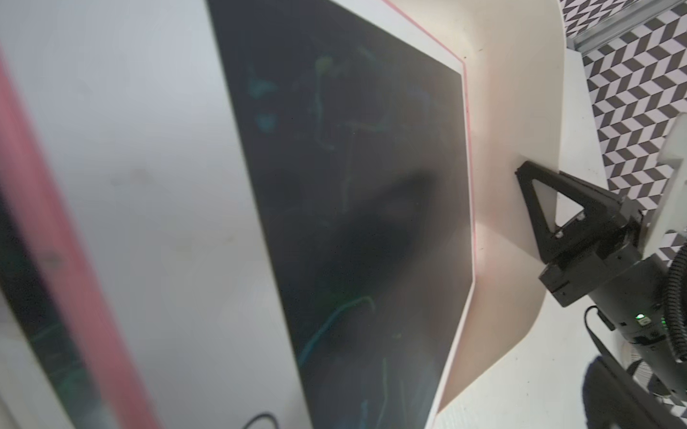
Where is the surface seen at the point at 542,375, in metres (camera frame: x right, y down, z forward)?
(0.282, 0.214, 0.418)

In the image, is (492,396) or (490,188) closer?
(490,188)

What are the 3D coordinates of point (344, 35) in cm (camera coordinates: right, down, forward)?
(0.1, -5.0, 9.7)

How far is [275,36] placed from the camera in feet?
0.242

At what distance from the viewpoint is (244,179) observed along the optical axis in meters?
0.069

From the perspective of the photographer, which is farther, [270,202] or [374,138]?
[374,138]

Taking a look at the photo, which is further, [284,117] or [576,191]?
[576,191]

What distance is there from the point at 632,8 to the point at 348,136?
2.459 feet

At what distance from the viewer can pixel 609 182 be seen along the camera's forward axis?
2.056 feet

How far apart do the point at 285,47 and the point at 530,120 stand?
0.760 feet

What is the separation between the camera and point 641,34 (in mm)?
534

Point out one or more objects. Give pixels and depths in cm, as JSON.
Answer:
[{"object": "tablet", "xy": [339, 172], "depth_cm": 9.7}]

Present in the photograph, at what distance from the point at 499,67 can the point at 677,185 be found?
0.462 ft

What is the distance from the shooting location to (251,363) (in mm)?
73

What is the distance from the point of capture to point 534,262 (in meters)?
0.255

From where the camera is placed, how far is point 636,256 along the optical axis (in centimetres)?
18.4

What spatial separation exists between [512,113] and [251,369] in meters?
0.260

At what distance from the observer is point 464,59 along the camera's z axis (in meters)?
0.244
